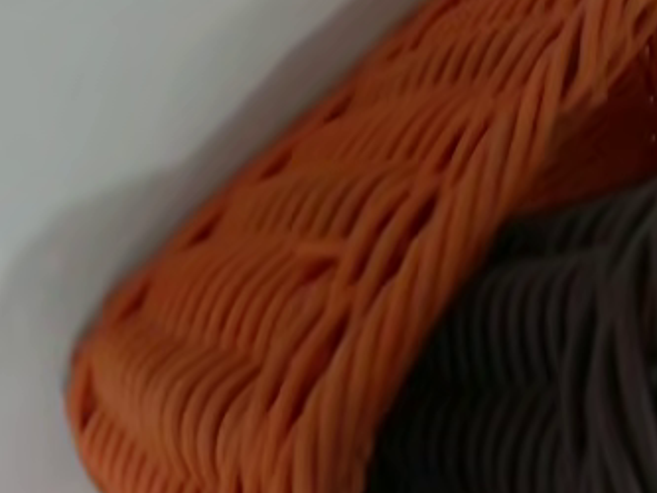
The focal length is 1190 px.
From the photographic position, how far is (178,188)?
0.858 feet

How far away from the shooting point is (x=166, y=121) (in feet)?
0.824

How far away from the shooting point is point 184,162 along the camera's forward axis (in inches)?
10.22

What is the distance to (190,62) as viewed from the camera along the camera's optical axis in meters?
0.250

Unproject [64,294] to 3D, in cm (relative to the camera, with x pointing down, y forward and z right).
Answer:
(1.0, 24.8, -5.5)

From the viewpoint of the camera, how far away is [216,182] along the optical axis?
0.270 metres

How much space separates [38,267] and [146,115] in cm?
3.8

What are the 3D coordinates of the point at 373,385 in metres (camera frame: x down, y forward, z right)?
(0.021, 0.183, 0.007)

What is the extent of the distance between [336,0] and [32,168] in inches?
3.40

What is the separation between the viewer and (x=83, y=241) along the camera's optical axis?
0.247m

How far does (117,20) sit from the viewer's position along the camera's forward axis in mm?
232

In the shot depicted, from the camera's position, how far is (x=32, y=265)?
23.9 centimetres

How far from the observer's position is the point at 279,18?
26.6 cm

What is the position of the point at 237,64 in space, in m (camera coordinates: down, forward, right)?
(-0.040, 0.261, -0.020)
